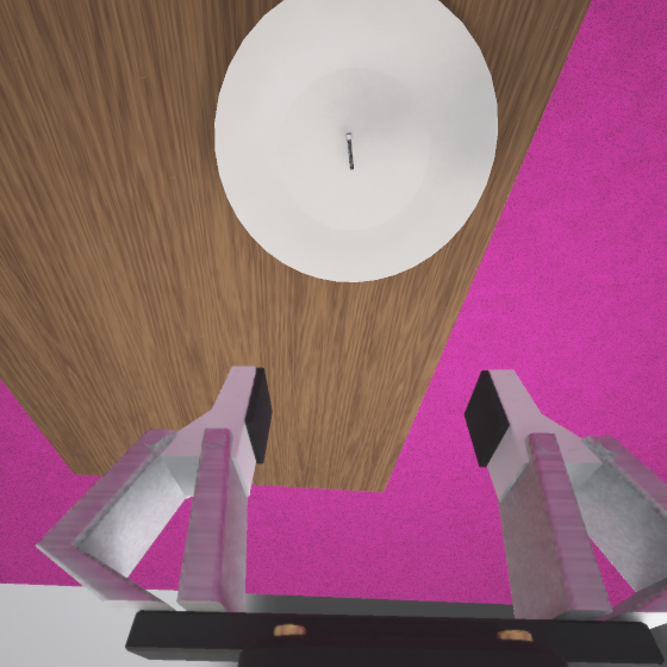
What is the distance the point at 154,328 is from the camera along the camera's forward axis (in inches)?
18.60

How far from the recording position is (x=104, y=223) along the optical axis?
377 millimetres

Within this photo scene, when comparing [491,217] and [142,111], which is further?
[491,217]

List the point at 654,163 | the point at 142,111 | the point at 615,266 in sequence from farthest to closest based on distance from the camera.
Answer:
1. the point at 615,266
2. the point at 654,163
3. the point at 142,111

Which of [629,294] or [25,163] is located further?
[629,294]

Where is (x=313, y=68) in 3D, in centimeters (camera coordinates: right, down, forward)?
(-1.5, -20.5, 28.2)

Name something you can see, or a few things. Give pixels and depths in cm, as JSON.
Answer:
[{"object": "bolt", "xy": [349, 149], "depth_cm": 31.8}, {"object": "plate", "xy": [394, 122], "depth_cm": 30.8}]

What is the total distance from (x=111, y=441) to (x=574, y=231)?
1.277m

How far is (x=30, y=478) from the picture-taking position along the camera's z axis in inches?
84.22

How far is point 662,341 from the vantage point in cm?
135.1

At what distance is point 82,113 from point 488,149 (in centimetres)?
34.4

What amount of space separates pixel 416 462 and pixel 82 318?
72.00 inches

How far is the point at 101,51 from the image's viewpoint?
282 millimetres

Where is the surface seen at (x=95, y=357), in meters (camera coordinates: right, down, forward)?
(-0.333, 0.034, 0.511)

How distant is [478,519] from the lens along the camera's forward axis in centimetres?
245.7

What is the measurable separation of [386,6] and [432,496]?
7.847 feet

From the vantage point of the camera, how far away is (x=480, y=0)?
0.260m

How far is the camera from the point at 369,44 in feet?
0.886
